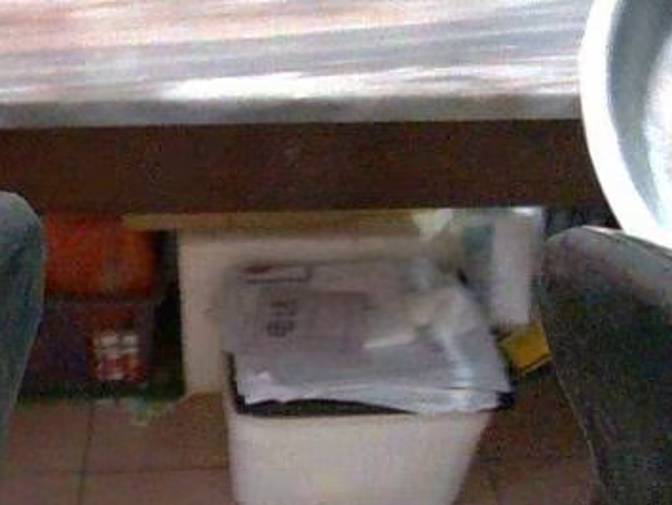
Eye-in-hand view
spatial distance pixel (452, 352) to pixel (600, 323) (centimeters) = 83.8
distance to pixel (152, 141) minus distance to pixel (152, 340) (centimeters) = -71.6
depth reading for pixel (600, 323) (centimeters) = 9.2
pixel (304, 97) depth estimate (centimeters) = 39.0
